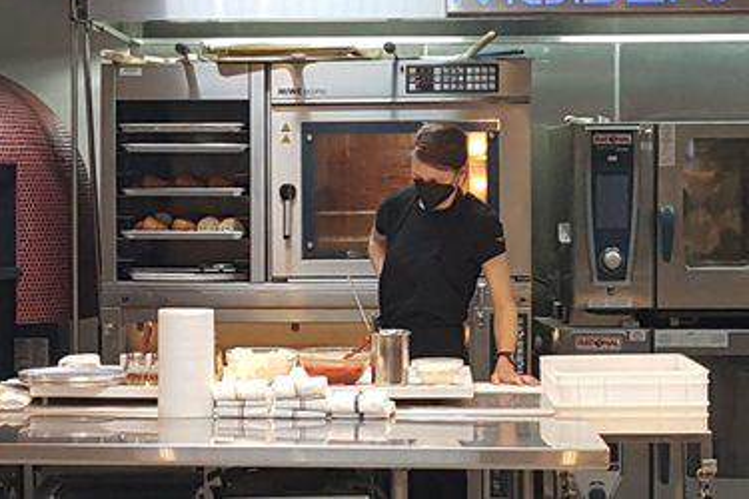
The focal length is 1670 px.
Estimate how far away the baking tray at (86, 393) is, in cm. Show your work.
Endpoints: (29, 392), (158, 392)
True span ≈ 33.4 cm
Apparent span = 158 − 29 = 129 px
Depth = focal length × true span ÷ apparent span = 1670 × 33.4 ÷ 129 = 432.4 cm
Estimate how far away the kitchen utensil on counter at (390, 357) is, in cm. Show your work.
Endpoints: (390, 328), (390, 385)
True span ≈ 14.8 cm
Apparent span = 385 − 328 = 57 px
Depth = focal length × true span ÷ apparent span = 1670 × 14.8 ÷ 57 = 433.6 cm
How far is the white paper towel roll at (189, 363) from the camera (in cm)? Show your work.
Endpoints: (185, 307), (187, 418)
True span ≈ 26.9 cm
Apparent span = √((187 − 185)² + (418 − 307)²) = 111 px
Depth = focal length × true span ÷ apparent span = 1670 × 26.9 ÷ 111 = 404.7 cm
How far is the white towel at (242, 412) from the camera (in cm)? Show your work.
Endpoints: (213, 411), (271, 411)
True span ≈ 14.0 cm
Apparent span = 271 − 213 = 58 px
Depth = focal length × true span ÷ apparent span = 1670 × 14.0 ÷ 58 = 403.1 cm
